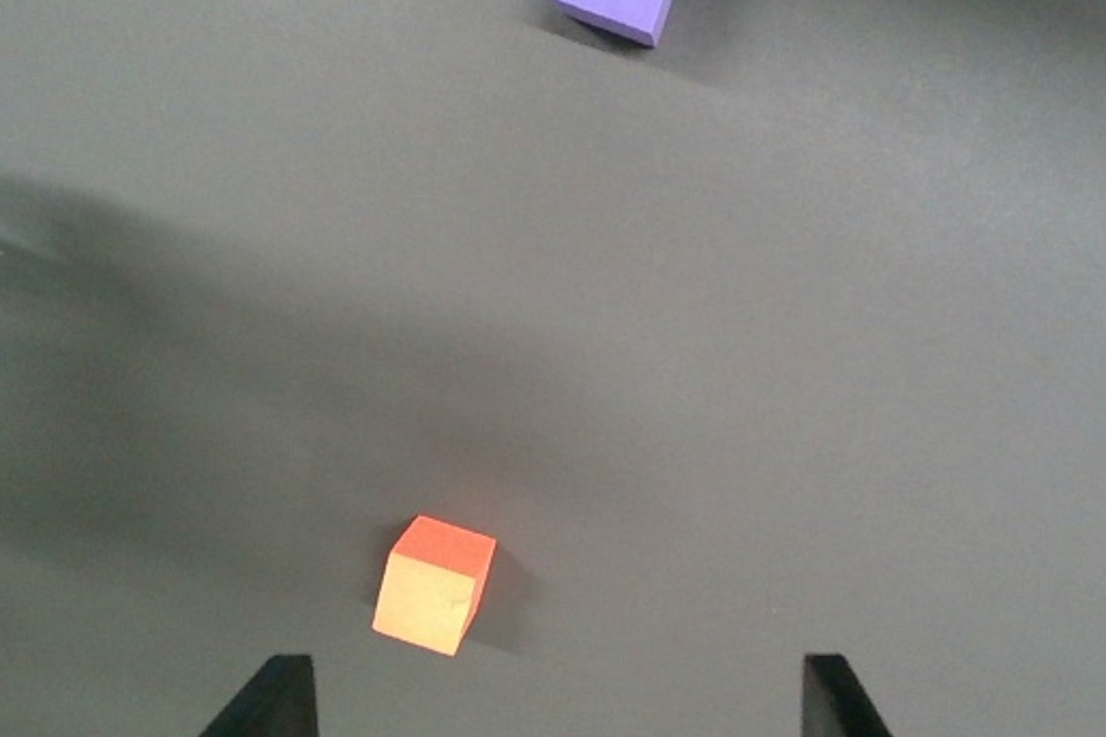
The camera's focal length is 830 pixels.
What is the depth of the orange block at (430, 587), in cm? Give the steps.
Actual size: about 8.3 cm
Edges: (413, 641), (452, 525)
Size in pixels = sqrt((452 - 413)^2 + (641 - 525)^2) = 122 px
Depth = focal length * actual size / size in pixels = 830 * 8.3 / 122 = 56.5 cm
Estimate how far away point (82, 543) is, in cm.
64.1
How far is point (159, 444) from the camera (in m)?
0.613
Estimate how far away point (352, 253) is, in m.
0.560
